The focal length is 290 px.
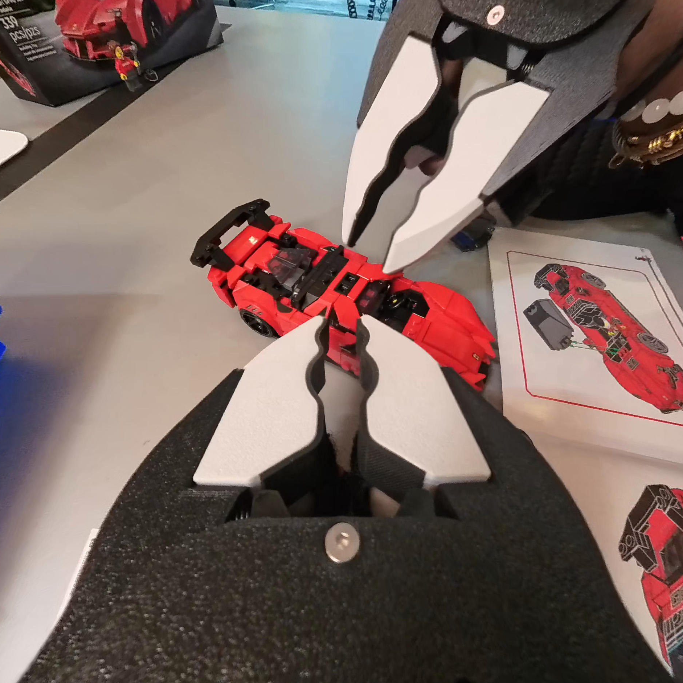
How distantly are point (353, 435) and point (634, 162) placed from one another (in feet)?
0.963

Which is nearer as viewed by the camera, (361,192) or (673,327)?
(361,192)

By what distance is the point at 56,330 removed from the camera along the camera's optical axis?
0.616 ft

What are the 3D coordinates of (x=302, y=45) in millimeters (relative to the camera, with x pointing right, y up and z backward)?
(-58, 455, -448)

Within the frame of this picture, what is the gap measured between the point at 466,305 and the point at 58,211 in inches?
12.99

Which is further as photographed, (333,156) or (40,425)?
(333,156)

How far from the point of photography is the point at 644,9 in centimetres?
9.4

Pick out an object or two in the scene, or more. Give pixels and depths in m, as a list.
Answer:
- open instruction booklet (583, 330): 0.189 m

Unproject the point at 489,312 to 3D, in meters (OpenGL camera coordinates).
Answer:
(0.101, 0.020, -0.199)

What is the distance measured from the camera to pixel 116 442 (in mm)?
154

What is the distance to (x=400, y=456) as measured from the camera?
0.067 meters

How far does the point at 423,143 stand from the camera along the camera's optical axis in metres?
0.160

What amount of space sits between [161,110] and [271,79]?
0.147 metres

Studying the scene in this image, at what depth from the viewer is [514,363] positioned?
0.175 meters

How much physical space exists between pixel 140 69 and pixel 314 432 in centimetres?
54.1

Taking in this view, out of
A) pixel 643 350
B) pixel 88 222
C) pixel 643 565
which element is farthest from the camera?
pixel 88 222

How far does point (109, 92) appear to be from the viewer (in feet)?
1.176

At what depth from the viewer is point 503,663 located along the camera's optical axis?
0.038m
